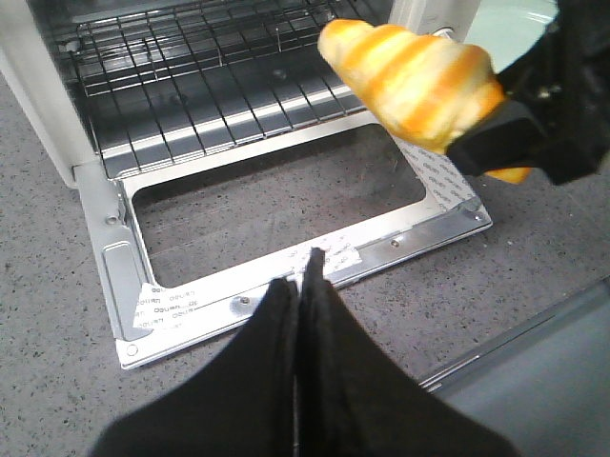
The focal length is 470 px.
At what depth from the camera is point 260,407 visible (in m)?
0.062

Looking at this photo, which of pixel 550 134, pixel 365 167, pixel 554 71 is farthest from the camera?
pixel 365 167

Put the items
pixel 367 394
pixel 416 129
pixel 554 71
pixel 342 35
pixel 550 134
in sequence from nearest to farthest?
pixel 367 394, pixel 550 134, pixel 554 71, pixel 416 129, pixel 342 35

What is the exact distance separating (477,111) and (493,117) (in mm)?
17

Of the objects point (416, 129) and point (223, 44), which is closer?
point (416, 129)

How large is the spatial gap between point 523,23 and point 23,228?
574 millimetres

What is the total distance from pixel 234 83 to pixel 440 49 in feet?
0.697

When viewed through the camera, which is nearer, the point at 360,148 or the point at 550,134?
the point at 550,134

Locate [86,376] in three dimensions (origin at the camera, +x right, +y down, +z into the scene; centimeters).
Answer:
(-14.7, 11.3, 31.5)

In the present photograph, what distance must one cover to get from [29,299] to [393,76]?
0.297 meters

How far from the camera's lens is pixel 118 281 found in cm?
31.4

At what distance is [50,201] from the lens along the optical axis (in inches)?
15.34

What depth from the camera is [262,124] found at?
398 mm

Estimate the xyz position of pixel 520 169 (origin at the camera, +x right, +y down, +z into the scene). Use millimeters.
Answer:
(123, -21, 269)

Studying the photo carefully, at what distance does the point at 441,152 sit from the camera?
0.281 m

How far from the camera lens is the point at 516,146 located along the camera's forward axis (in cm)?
24.5

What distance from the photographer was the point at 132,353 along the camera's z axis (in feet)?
0.952

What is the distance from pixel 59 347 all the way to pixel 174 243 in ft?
0.349

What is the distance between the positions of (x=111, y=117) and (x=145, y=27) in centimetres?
11.1

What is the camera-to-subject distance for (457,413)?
6.5cm

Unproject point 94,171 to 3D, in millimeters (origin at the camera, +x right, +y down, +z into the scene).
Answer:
(-161, -27, 359)

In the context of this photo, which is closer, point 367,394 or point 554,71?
point 367,394

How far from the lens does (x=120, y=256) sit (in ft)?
1.062
